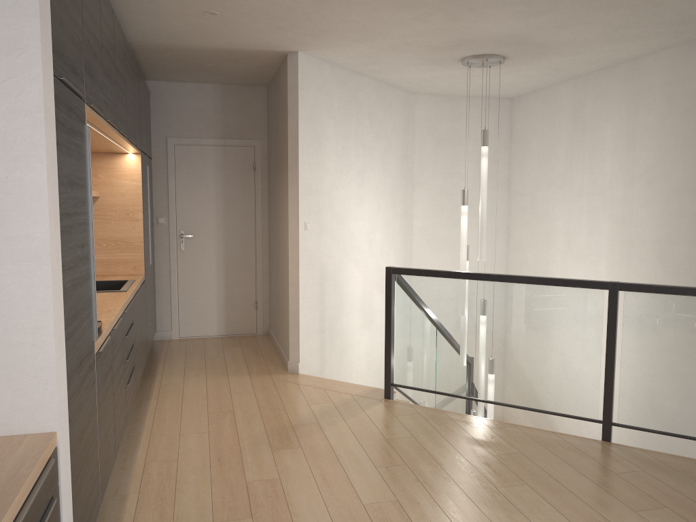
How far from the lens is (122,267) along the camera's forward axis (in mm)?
5111

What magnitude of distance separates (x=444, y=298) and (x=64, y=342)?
109 inches

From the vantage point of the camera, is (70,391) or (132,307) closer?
(70,391)

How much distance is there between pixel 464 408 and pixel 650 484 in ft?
9.50

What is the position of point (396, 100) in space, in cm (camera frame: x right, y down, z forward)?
(52, -172, 648)

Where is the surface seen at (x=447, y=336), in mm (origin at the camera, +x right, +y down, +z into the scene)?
(706, 538, 4276)

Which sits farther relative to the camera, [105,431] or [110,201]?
[110,201]

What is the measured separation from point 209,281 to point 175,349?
0.86m

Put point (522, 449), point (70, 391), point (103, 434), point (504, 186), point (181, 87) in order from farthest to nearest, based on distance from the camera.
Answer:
point (504, 186) → point (181, 87) → point (522, 449) → point (103, 434) → point (70, 391)

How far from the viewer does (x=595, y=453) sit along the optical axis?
359 centimetres

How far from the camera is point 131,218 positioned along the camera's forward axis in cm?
509

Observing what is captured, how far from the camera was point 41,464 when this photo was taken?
5.72 ft

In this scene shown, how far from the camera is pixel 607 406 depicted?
12.3 ft

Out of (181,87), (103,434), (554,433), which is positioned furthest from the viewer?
(181,87)

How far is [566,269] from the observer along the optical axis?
6.16 meters

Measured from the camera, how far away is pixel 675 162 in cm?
473

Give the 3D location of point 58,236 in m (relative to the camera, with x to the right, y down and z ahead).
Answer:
(-0.96, -0.08, 1.99)

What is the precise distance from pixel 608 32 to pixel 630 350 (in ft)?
7.52

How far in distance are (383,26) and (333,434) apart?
9.15 ft

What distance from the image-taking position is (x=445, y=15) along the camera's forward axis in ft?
13.0

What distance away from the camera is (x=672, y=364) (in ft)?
11.6

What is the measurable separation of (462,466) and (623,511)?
2.76 feet

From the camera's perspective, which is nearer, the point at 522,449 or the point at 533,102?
the point at 522,449
